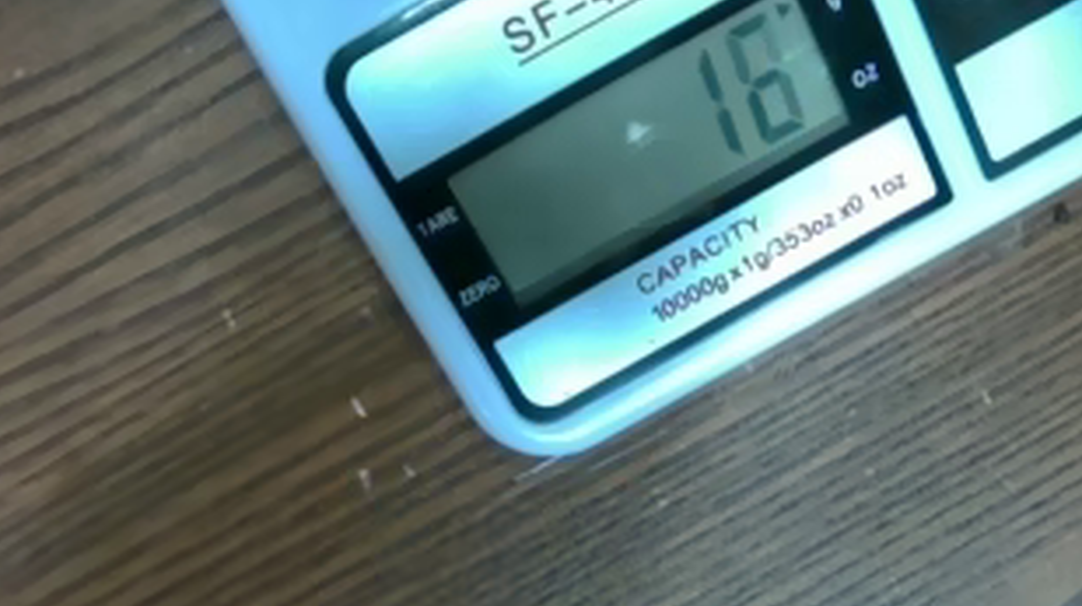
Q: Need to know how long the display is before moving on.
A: 2.0 in or so.
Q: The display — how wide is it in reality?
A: Around 0.7 in, I'd say.
